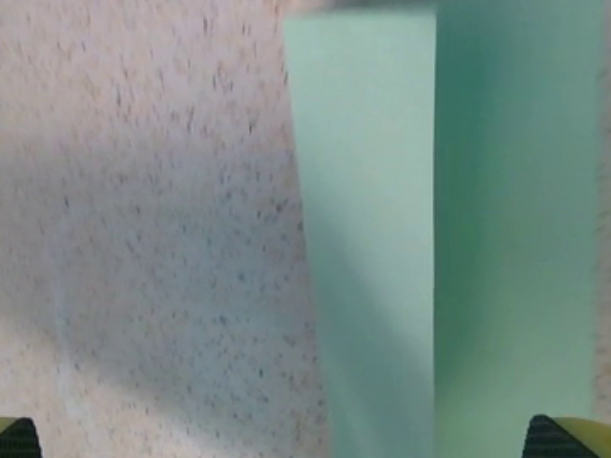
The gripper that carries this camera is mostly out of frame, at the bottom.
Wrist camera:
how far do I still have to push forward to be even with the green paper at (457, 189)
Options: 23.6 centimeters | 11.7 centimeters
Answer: 11.7 centimeters
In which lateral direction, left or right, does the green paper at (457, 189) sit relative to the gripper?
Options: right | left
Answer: right
